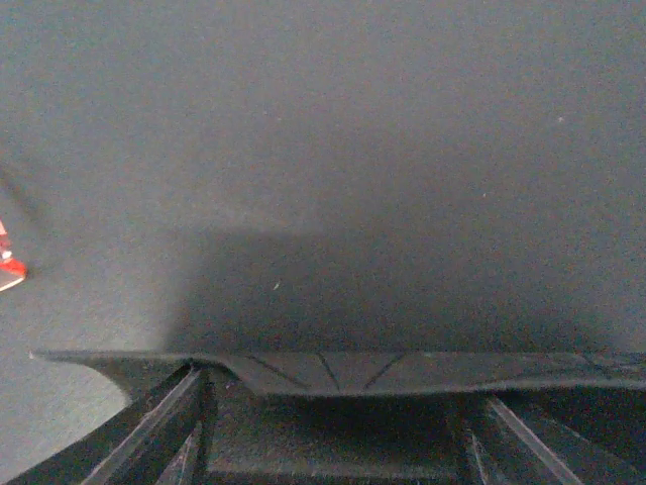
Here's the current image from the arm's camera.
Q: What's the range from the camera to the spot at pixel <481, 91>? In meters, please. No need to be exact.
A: It's roughly 0.13 m from the lens.
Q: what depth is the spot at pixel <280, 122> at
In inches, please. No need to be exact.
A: 5 in from the camera.
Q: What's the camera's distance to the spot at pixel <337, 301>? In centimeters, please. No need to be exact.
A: That's 13 cm.
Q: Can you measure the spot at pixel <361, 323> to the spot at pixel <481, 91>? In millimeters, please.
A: Looks like 85 mm.
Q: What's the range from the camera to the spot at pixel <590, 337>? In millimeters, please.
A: The camera is 118 mm from the spot at pixel <590, 337>.
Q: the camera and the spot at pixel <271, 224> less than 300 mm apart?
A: Yes
